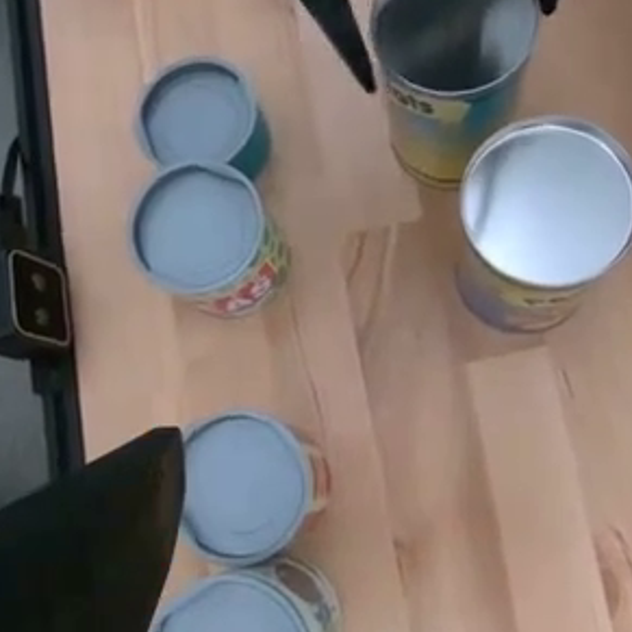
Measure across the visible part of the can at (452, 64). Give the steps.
True size ~ 6.0 cm
Edges: (383, 78), (533, 49)
Size in pixels = sqrt((533 - 383)**2 + (78 - 49)**2) = 153 px
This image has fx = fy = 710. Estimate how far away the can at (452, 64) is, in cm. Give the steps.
Depth = focal length * true size / size in pixels = 710 * 6.0 / 153 = 27.8 cm
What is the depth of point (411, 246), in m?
0.365
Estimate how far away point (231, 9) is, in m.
0.403
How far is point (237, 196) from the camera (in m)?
0.324
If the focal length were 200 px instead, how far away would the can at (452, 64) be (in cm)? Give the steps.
Depth = focal length * true size / size in pixels = 200 * 6.0 / 153 = 7.8 cm
